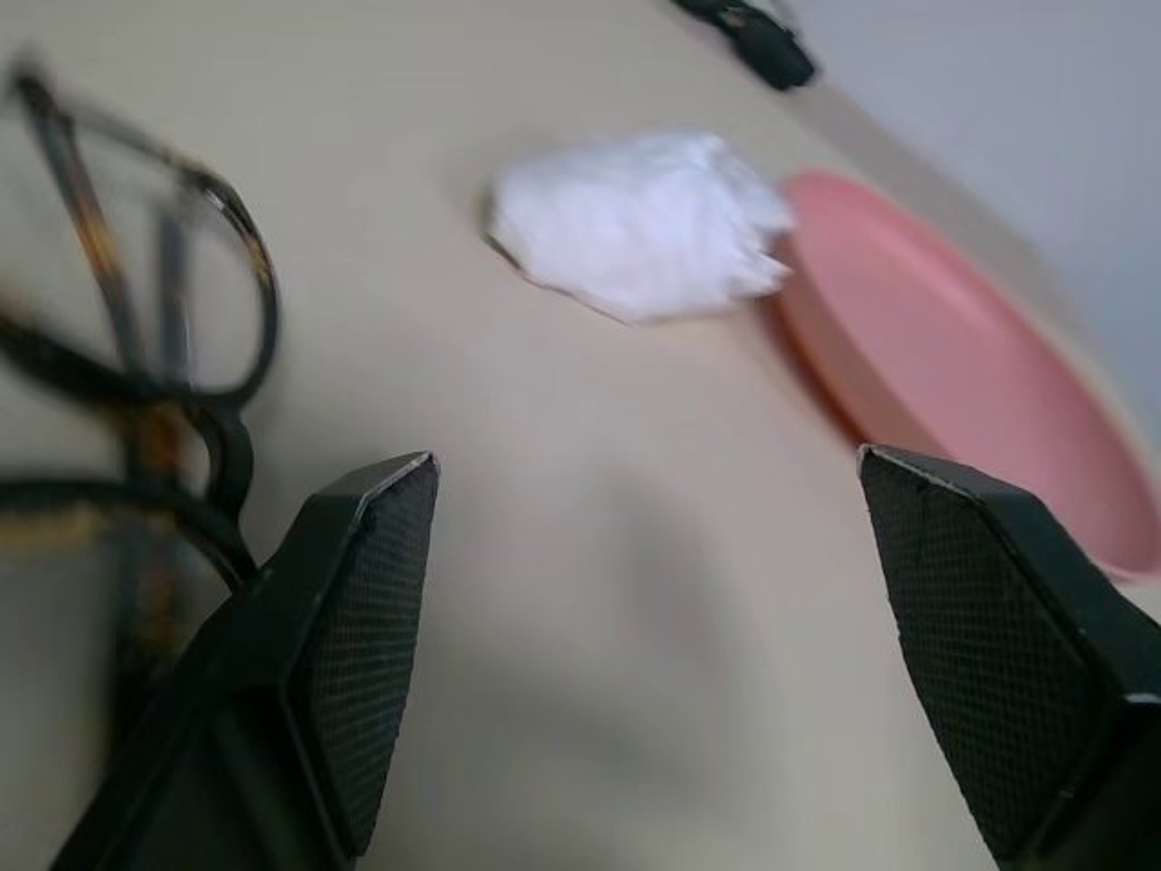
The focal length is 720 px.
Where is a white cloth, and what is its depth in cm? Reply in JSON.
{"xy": [655, 225], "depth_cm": 20.0}
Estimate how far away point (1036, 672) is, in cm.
6.3
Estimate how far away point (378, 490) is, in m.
0.079
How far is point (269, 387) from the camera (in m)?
0.127
